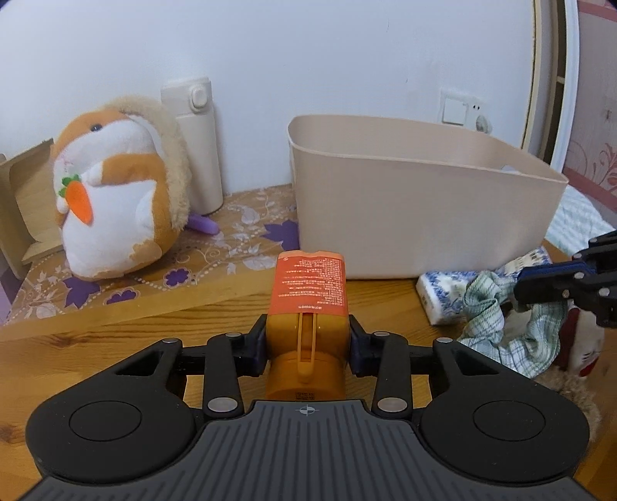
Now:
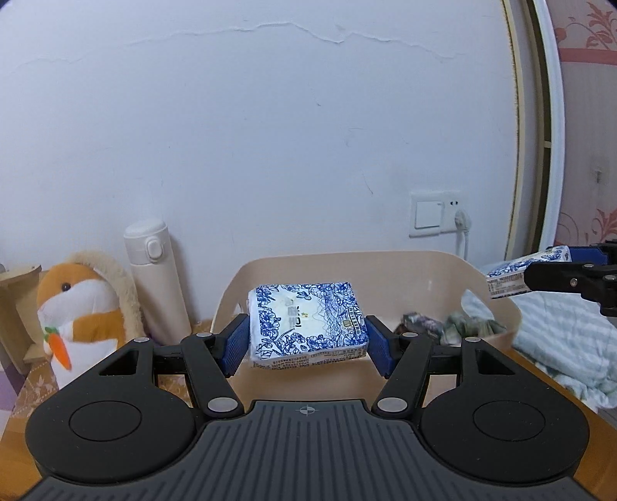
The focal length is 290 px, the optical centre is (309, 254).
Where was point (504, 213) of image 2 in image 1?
[518, 130]
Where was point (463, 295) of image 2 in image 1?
[503, 168]
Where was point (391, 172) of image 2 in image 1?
[424, 65]
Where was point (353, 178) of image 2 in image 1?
[391, 63]
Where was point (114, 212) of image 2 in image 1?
[144, 76]
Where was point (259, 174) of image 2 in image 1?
[304, 45]
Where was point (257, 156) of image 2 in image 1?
[304, 28]
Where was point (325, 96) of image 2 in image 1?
out of view
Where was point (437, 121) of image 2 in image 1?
[465, 31]
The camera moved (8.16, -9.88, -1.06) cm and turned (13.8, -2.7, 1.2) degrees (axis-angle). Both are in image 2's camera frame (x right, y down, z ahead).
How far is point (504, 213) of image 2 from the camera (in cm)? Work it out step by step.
Same point in image 1: (518, 130)
Lens distortion: too large to triangulate
Depth ~ 64.0 cm
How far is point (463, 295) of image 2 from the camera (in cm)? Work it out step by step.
Same point in image 1: (503, 168)
Lens distortion: too large to triangulate
Depth ~ 35.4 cm
